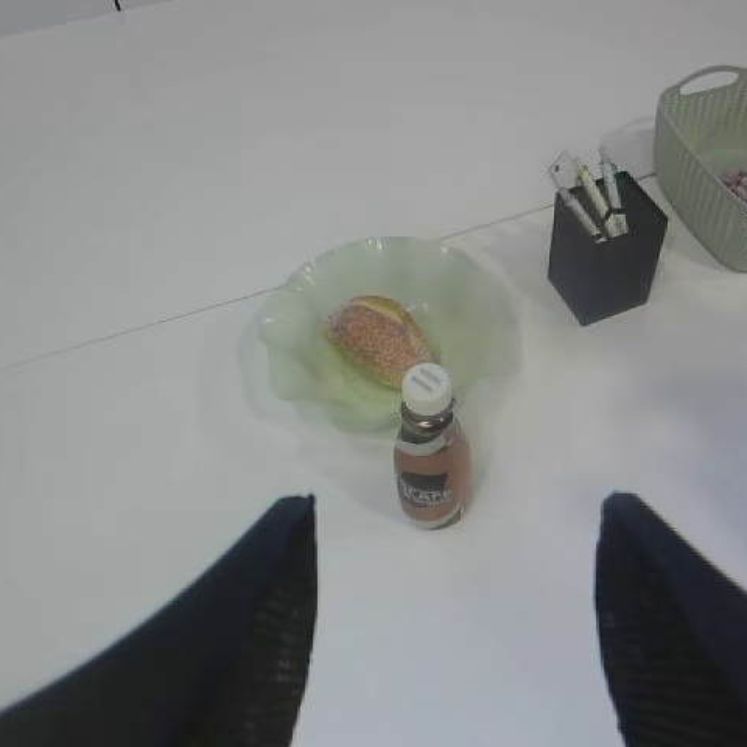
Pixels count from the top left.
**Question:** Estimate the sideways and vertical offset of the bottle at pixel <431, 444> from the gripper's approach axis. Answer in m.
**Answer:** left 0.011, down 0.171

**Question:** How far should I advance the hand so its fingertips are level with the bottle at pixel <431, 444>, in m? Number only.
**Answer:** 0.355

